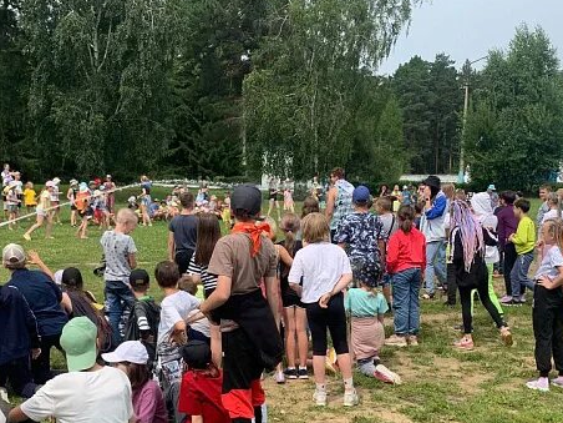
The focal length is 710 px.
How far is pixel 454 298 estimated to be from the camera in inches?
446

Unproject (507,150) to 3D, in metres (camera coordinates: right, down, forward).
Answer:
(13.28, -3.55, 42.14)

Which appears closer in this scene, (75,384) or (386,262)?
(75,384)

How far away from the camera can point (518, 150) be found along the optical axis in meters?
42.0

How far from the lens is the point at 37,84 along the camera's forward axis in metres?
31.5

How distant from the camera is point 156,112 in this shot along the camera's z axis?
32890mm

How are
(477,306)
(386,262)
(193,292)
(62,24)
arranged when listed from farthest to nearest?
1. (62,24)
2. (477,306)
3. (386,262)
4. (193,292)

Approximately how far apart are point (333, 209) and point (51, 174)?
32.3 m

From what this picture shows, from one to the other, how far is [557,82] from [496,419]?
1620 inches

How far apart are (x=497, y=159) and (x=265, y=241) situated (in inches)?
1543

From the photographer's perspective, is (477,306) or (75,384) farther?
(477,306)

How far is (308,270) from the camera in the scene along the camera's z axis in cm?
624

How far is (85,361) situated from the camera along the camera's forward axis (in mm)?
4156

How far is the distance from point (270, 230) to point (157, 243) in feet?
44.7

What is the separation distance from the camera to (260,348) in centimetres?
464

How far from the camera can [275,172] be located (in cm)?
3382

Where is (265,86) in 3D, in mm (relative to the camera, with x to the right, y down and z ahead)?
(-726, -5706, 33127)

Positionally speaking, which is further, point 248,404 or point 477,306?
point 477,306

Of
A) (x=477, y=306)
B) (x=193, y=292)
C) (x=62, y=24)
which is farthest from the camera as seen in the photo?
(x=62, y=24)

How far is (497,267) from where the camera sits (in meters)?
14.1

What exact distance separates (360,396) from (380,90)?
28.6 metres

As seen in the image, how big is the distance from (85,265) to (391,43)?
2276 centimetres

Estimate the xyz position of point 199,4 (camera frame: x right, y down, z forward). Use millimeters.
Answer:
(-4570, -11501, 40468)
